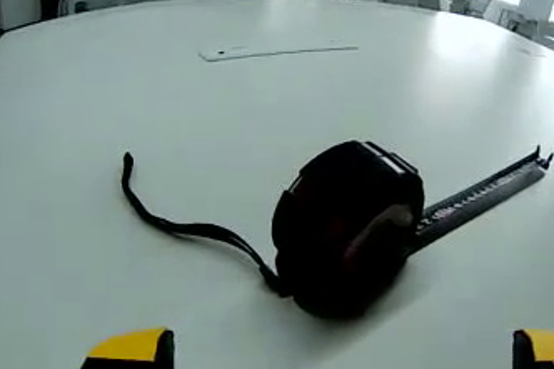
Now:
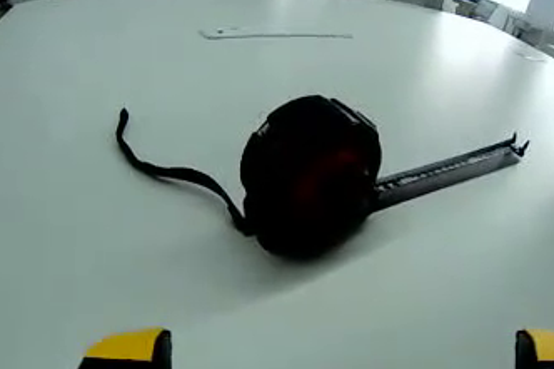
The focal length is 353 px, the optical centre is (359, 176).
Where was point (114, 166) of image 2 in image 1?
[121, 215]
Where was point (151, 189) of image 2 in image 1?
[166, 244]
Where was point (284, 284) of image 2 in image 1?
[329, 348]
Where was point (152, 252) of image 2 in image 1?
[182, 326]
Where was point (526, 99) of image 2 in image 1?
[538, 101]
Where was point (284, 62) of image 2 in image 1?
[293, 83]
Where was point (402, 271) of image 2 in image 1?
[450, 317]
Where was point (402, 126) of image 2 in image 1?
[426, 147]
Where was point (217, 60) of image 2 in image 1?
[222, 86]
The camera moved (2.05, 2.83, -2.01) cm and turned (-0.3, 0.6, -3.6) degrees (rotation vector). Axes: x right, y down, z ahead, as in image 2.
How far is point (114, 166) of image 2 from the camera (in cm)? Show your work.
Same point in image 1: (121, 215)
Lens distortion: too large to triangulate
Depth: about 22.1 cm
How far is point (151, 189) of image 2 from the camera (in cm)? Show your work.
Same point in image 1: (166, 244)
Lens distortion: too large to triangulate
Depth: about 21.7 cm
